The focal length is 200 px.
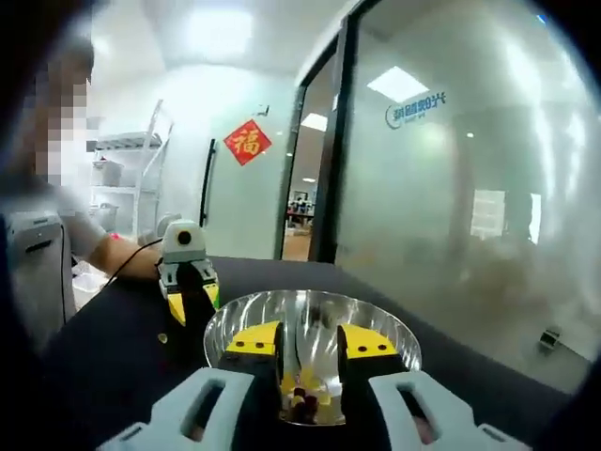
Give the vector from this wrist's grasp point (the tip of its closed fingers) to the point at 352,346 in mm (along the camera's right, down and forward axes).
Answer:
(8, -2, -48)

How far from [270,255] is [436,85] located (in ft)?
5.706

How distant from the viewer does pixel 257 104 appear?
5.290 ft

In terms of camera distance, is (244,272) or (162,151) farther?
(162,151)

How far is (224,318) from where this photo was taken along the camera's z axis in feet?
0.582

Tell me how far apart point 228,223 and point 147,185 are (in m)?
0.954

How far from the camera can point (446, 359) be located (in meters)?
0.218

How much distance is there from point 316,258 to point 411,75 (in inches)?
32.34

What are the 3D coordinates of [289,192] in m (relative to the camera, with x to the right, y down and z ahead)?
(-0.188, -0.351, 1.774)

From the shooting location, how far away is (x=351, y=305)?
0.783ft

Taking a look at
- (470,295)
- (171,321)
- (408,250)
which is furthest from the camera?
(408,250)

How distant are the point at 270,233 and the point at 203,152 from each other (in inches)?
40.32

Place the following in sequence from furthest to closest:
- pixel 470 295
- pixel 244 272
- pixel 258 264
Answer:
pixel 258 264 > pixel 244 272 > pixel 470 295

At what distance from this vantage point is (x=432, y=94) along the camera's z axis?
365 millimetres

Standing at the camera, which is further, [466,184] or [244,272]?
[244,272]

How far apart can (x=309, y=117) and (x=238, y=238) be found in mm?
1413

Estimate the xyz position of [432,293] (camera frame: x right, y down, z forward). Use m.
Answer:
(0.287, 0.148, 0.387)

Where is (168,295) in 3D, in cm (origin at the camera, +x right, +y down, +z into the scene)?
(-18.2, 8.3, 19.8)

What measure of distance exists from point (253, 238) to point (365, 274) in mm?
1327

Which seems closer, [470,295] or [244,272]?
[470,295]

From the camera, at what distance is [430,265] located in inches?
15.86

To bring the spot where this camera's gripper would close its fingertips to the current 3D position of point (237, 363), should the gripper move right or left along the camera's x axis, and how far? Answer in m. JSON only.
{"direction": "left", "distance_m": 0.039}

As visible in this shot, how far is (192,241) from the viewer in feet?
0.910

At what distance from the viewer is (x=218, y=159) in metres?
1.609

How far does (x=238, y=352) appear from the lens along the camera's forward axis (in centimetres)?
6.8

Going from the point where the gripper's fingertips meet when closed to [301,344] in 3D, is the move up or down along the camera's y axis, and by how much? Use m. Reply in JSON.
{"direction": "down", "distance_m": 0.079}

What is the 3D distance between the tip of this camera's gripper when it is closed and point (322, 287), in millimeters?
414
